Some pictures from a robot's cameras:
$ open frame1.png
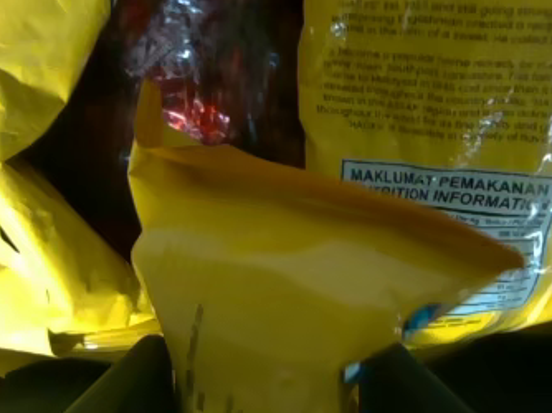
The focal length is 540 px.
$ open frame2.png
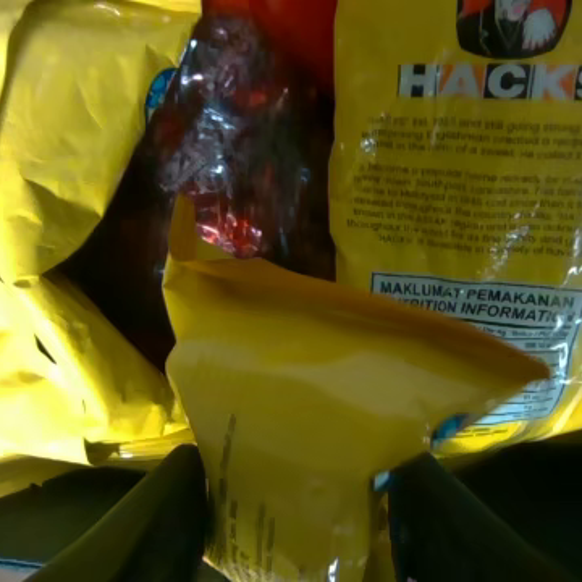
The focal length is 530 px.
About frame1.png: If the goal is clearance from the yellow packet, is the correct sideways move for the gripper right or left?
left

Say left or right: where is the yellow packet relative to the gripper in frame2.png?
right

